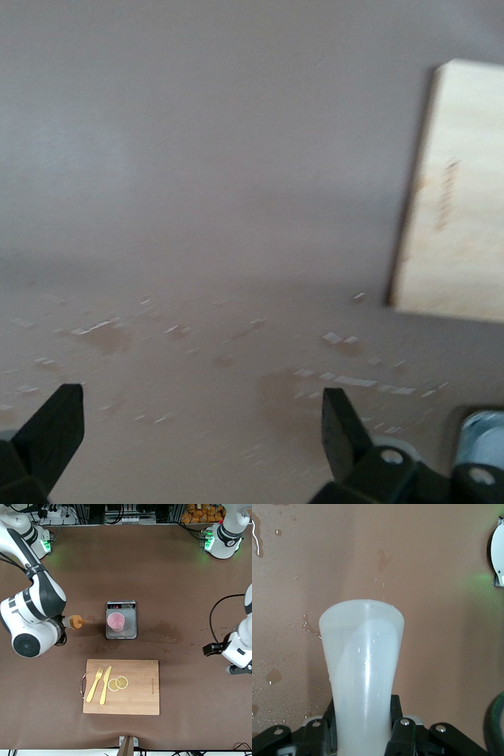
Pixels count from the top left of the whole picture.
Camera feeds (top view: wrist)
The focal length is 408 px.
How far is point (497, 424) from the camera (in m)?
0.422
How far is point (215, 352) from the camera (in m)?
0.429
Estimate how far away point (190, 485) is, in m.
0.460
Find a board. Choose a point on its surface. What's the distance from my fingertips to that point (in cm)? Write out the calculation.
Where the fingertips would meet: at (203, 410), depth ≈ 16.4 cm
Board: at (489, 199), depth ≈ 39.1 cm
Forward = object depth - fingertip depth = 39.1 - 16.4 = 22.7 cm
Right of the fingertips ≈ 26.3 cm
Down from the fingertips ≈ -11.8 cm
Straight-line distance = √(forward² + right² + down²) = √(22.7² + 26.3² + (-11.8)²) = 36.7 cm
